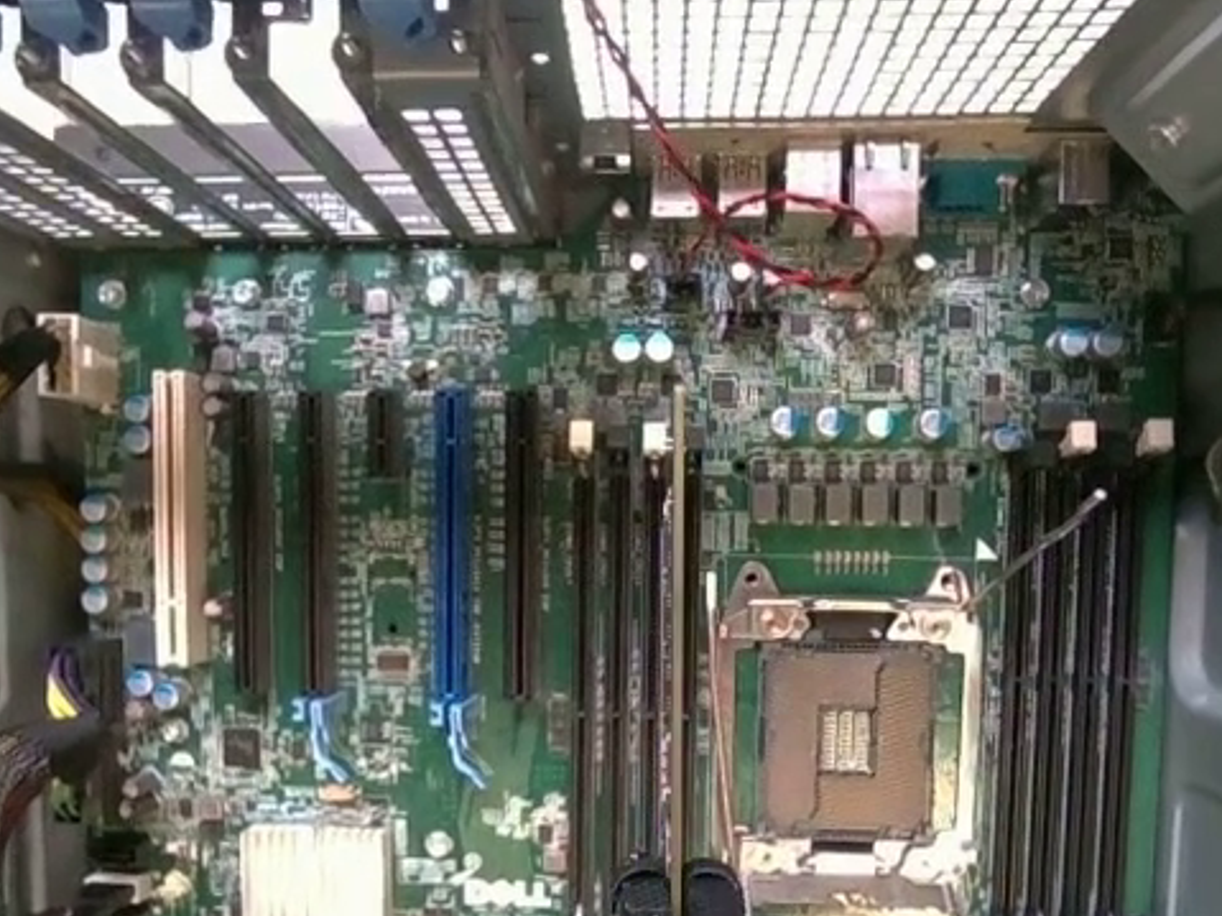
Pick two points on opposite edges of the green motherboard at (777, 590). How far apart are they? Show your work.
Real span ~ 31.5 cm
Endpoints: (86, 567), (1164, 603)
Span in the image = sqrt((1164 - 86)**2 + (603 - 567)**2) = 1079 px
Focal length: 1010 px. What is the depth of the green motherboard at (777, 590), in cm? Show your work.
Distance = focal length * real span / span in the image = 1010 * 31.5 / 1079 = 29.5 cm
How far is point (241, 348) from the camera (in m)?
0.300
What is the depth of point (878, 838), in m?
0.294
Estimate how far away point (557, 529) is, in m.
0.297
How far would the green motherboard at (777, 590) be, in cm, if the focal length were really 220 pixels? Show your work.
Distance = focal length * real span / span in the image = 220 * 31.5 / 1079 = 6.4 cm
